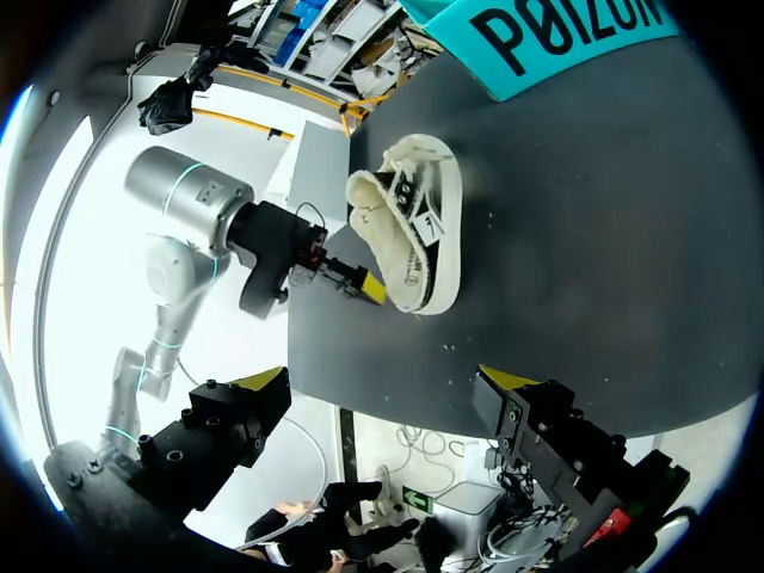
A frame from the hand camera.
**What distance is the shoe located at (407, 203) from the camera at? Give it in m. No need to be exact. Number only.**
0.26

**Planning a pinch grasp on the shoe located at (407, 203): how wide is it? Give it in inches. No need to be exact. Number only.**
5

